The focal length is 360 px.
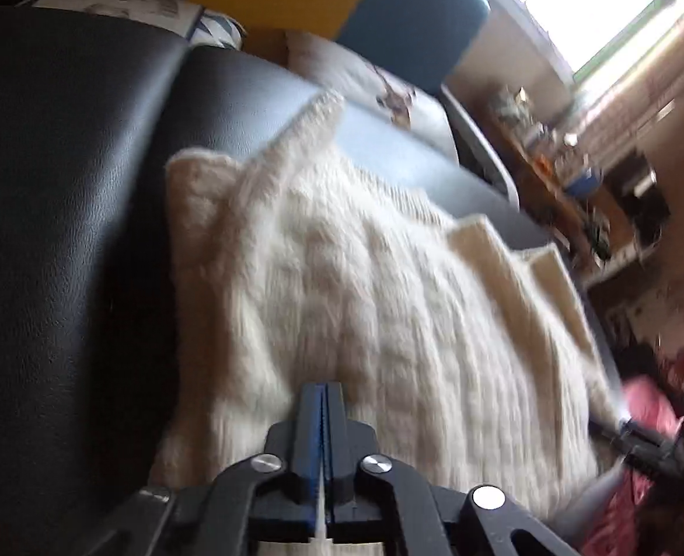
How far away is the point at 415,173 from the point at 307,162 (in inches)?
9.38

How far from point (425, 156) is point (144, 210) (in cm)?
38.6

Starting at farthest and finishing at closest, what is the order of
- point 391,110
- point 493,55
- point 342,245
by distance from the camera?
point 493,55
point 391,110
point 342,245

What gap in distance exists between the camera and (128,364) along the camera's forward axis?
0.13 m

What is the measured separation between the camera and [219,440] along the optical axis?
0.319 feet

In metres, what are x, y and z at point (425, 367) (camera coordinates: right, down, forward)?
(0.038, 0.040, 0.158)

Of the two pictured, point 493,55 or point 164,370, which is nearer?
point 164,370

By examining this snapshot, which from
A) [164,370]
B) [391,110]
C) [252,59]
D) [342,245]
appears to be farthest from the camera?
[391,110]

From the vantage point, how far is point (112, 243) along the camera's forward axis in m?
0.15

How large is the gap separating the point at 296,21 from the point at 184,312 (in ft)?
2.76

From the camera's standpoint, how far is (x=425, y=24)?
771mm

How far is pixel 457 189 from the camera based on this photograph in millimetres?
468

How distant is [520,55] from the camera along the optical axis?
1133mm

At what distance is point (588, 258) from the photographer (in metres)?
1.50

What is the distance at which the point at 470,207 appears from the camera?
1.508 ft

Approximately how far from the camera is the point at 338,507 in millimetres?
67

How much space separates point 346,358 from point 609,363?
2.404 feet

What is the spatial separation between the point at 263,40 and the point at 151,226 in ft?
2.51

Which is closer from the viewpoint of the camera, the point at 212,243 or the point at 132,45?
the point at 212,243

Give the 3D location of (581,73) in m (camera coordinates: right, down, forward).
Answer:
(1.183, -1.006, 1.247)

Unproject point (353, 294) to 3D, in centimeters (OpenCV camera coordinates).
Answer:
(0.5, 0.7, 15.6)

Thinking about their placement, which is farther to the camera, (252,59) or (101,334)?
(252,59)

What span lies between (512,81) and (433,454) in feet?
5.17
